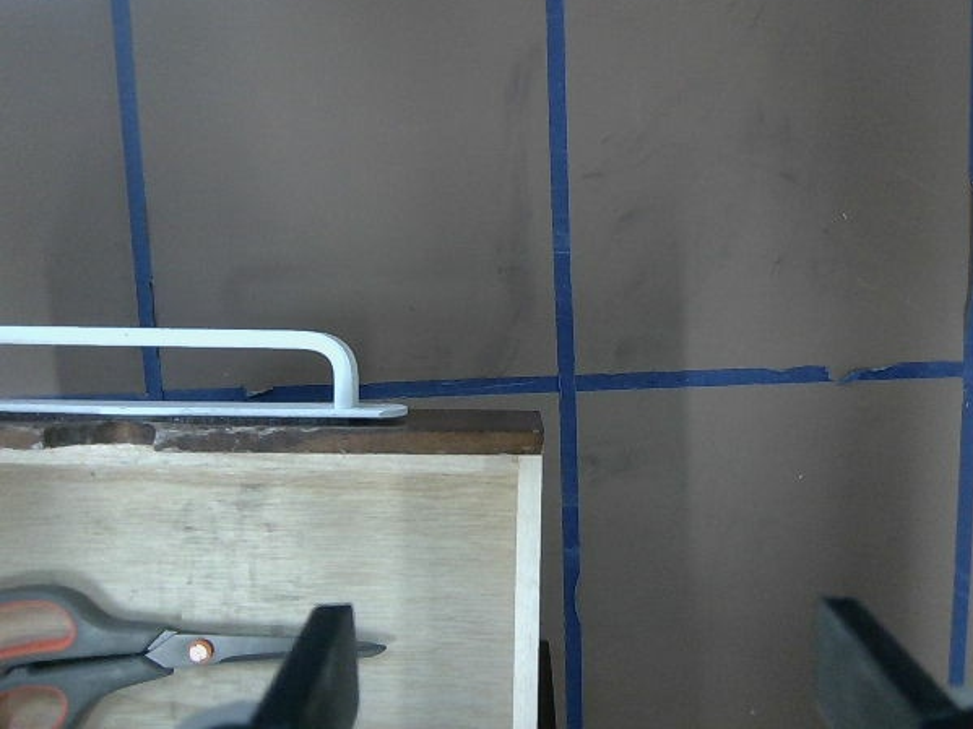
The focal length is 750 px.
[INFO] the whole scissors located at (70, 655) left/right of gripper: left
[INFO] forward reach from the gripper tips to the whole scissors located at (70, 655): 0.165 metres
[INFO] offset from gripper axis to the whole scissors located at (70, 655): left 0.214 metres and down 0.097 metres
